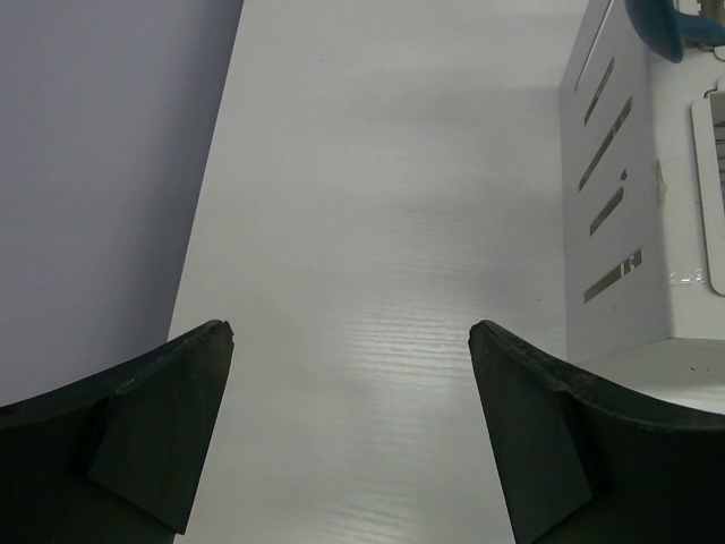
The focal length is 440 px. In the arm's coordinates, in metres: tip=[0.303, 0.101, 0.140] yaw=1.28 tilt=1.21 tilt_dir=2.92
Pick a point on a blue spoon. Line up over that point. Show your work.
Blue spoon: at (665, 28)
Where the gripper would land: (396, 369)
Gap right in the image ≈ 0.097 m
Gap up in the image ≈ 0.072 m
Image right, in the arm's axes = (cos(yaw), sin(yaw)) = (cos(1.28), sin(1.28)) = (0.287, 0.958)
Image up, in the arm's axes = (-sin(yaw), cos(yaw)) = (-0.958, 0.287)
Move = gap right × image right + gap up × image up = 0.097 × (0.287, 0.958) + 0.072 × (-0.958, 0.287) = (-0.041, 0.114) m
Target = tip + move = (0.303, 0.101) + (-0.041, 0.114) = (0.262, 0.215) m
Length of the move = √((-0.041)² + 0.114²) = 0.121 m
Lined up before moving (within 0.02 m)? 0.121 ≥ 0.02, so no
